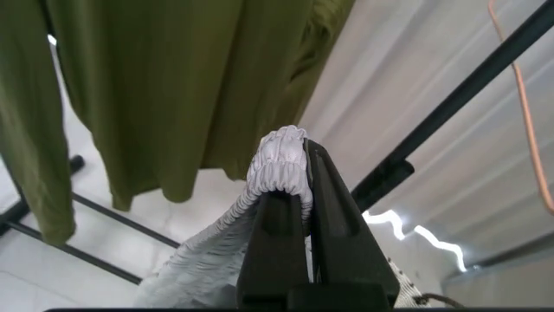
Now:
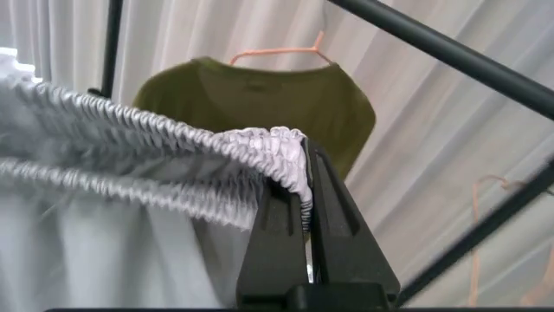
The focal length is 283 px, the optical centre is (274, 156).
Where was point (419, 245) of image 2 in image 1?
[397, 116]
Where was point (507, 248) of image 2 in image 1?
[485, 105]
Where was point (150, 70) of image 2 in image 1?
out of view
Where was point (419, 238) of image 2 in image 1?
[398, 108]
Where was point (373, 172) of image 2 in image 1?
[351, 37]
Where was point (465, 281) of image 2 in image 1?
[439, 144]
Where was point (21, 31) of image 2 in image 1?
out of view
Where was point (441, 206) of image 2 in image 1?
[423, 70]
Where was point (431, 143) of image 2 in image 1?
out of view
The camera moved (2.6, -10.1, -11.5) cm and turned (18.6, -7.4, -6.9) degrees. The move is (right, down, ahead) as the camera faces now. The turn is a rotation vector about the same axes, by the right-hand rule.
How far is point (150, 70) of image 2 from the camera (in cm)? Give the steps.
In image 1: out of view, so can't triangulate
Depth by eye ≈ 134.9 cm
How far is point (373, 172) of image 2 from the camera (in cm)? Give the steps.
In image 1: (351, 37)
Lens distortion: small
With the camera's turn undone = (351, 37) rotated by (-18.6, 7.4, 6.9) degrees = (393, 144)
Disparity in y = 144 - 172 = -28 px
Pixels from centre = 144 - 156 = -12 px
Depth = (focal length · move down - pixels from centre · move ahead) / disparity = (283 · (-10.1) - (-12) · (-11.5)) / (-28) = (-2858.3 - 138) / (-28) = -2996.3 / (-28) = 107.0 cm
